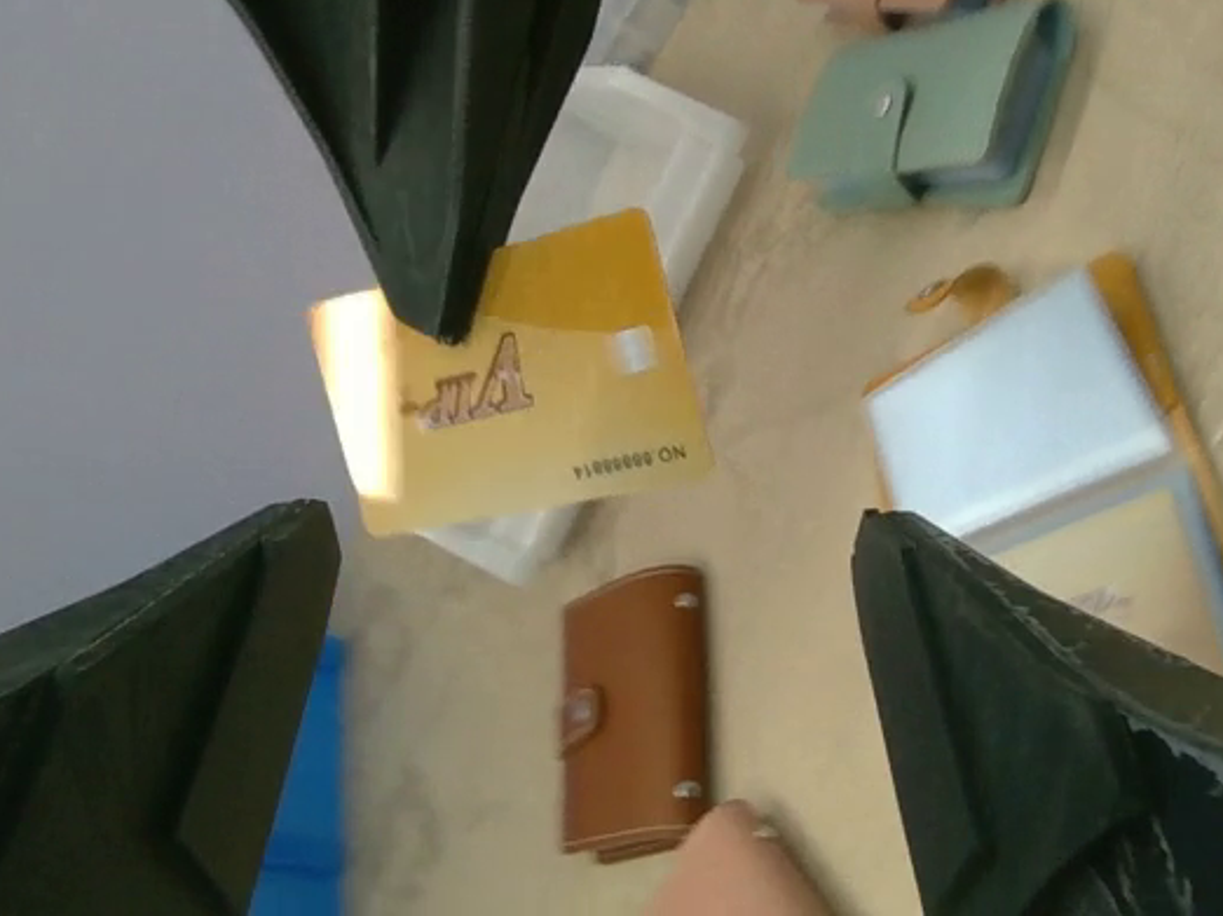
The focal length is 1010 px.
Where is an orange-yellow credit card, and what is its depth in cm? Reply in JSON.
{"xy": [537, 418], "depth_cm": 21.1}
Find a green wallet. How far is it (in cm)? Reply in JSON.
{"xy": [924, 130], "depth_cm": 35.7}
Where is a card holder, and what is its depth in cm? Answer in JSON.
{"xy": [633, 624], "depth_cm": 41.3}
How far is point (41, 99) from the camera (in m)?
0.61
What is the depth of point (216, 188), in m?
0.67
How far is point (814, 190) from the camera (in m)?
0.42
